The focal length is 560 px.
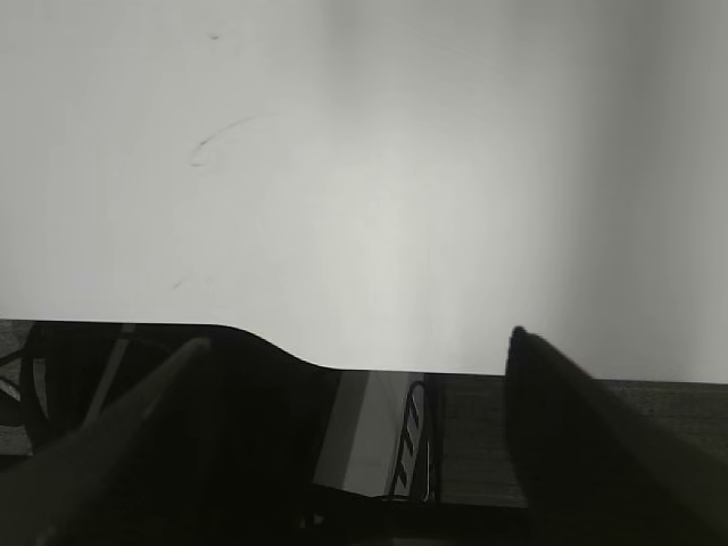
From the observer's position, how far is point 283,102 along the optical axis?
248 mm

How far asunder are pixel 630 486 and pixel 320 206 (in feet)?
0.67

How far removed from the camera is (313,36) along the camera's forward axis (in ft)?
0.78

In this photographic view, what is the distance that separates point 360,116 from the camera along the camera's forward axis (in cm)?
24.7

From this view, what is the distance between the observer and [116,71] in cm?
25.3

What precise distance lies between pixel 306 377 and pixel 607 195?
0.18 meters

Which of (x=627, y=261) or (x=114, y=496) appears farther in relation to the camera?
(x=627, y=261)

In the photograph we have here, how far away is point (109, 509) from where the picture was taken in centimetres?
7.1

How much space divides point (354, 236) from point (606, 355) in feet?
0.45

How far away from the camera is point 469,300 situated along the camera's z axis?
27.3 cm

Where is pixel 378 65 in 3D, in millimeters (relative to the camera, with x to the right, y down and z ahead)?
(5, -79, 238)

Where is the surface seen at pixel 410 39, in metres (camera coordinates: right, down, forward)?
(0.018, -0.088, 0.232)

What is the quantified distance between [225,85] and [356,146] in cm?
6.4

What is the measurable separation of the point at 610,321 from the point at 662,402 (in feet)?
2.92

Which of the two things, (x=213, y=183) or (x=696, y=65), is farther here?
(x=213, y=183)

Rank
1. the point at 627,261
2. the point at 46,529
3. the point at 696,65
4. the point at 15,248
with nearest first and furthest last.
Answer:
1. the point at 46,529
2. the point at 696,65
3. the point at 627,261
4. the point at 15,248

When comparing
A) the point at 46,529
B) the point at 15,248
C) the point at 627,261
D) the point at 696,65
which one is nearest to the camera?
the point at 46,529

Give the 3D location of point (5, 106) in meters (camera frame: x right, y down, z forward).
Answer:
(-0.171, -0.069, 0.265)

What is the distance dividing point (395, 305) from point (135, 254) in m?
0.14

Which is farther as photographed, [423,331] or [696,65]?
[423,331]

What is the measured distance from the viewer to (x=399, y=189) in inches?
10.11

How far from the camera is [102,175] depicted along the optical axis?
273 mm

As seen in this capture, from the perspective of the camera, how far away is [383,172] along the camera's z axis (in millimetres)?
255
